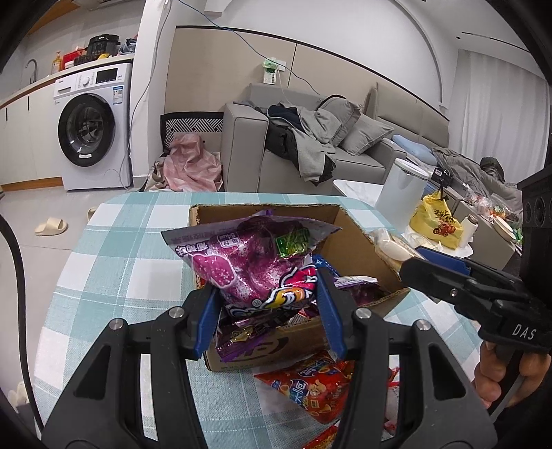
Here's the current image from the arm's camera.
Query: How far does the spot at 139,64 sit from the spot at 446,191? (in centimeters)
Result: roughly 240 cm
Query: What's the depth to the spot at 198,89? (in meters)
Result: It's about 1.98 m away.
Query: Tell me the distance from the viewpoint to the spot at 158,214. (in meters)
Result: Close to 0.45 m.
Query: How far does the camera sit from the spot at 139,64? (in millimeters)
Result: I'd estimate 1034 mm.
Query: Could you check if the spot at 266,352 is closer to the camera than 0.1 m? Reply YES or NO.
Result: NO.
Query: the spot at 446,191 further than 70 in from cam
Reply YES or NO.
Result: NO.
